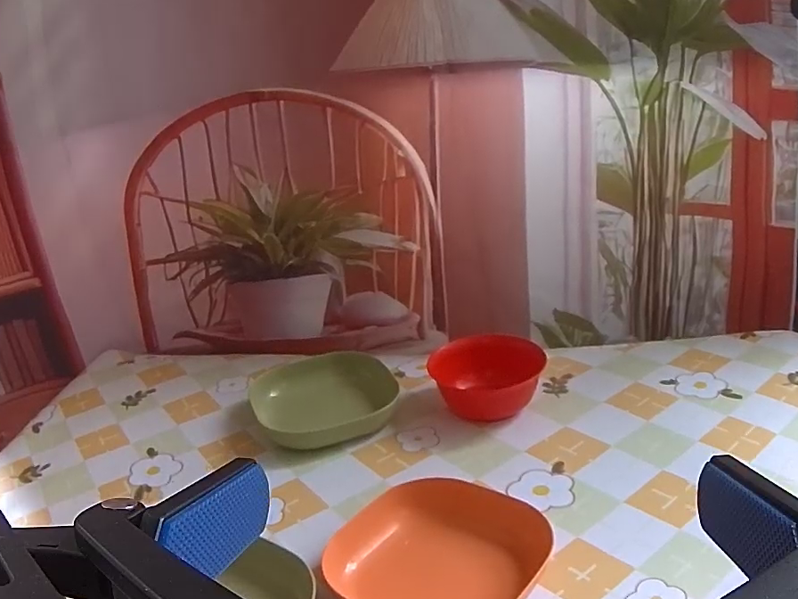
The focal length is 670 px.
the small red bowl at pixel (486, 365) width estimate: 4 inches.
distance from camera to the small red bowl at pixel (486, 365): 27 inches.
